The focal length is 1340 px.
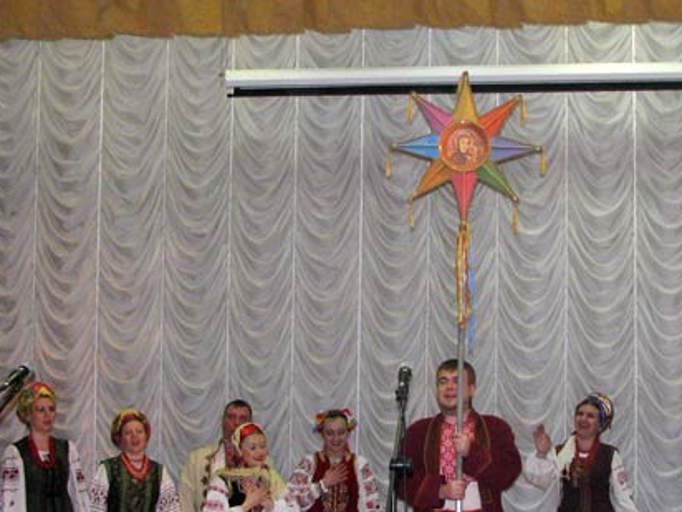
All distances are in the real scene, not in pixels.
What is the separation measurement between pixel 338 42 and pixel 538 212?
1507mm

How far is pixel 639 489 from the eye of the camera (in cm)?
696

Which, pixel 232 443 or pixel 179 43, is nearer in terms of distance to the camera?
pixel 232 443

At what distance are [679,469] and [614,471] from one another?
0.78m

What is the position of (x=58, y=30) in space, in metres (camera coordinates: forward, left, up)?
(7.64, 1.54, 1.24)

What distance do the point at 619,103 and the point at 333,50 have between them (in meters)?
1.64

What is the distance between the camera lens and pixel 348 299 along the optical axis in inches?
292

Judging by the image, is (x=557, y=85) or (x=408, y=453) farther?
(x=557, y=85)

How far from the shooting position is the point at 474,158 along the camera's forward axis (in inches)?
267

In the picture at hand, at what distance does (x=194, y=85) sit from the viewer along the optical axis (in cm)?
782

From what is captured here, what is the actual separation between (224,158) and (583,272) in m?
2.13

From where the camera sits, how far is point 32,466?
650 centimetres

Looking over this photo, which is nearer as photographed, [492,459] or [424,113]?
[492,459]

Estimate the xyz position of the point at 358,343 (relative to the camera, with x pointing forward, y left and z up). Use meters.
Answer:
(7.37, -0.10, -0.48)

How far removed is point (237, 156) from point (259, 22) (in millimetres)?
769

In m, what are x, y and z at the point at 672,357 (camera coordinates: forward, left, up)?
(7.03, -1.78, -0.54)

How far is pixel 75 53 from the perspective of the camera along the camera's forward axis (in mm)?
7993

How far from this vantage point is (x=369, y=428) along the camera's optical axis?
7255 mm

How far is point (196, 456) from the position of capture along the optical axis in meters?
7.14

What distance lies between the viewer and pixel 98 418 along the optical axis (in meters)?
7.62

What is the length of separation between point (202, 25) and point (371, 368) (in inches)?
82.4
